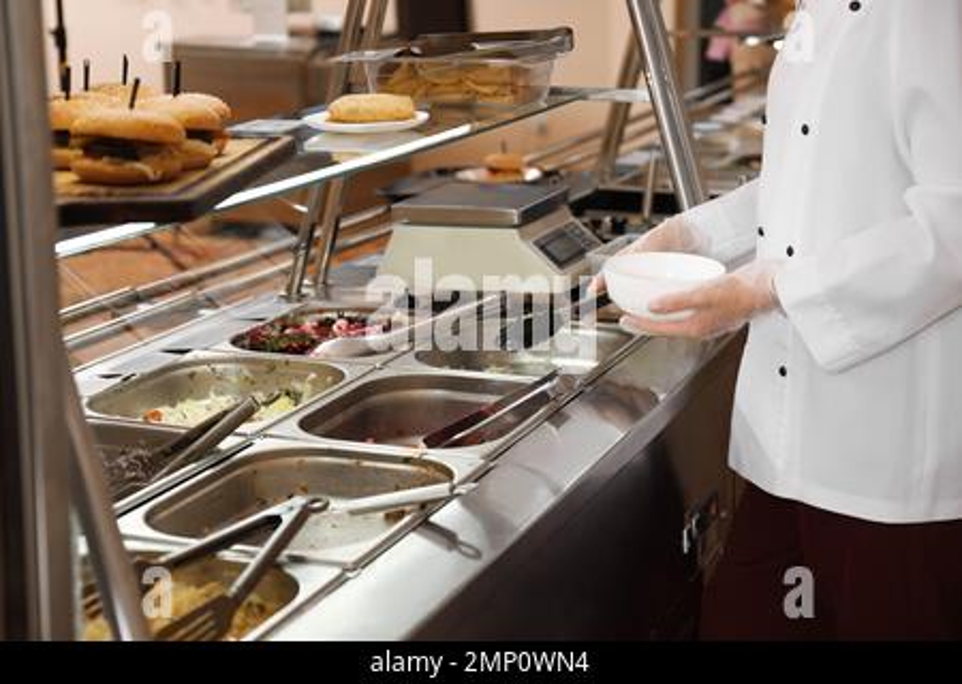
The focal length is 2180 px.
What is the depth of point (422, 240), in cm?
269.5
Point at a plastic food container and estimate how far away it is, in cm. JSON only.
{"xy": [469, 67], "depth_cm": 245.3}
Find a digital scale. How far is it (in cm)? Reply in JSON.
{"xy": [488, 240], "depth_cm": 267.1}
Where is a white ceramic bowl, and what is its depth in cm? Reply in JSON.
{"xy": [657, 278], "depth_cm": 220.7}
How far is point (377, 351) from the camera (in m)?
2.514
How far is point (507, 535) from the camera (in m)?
1.975
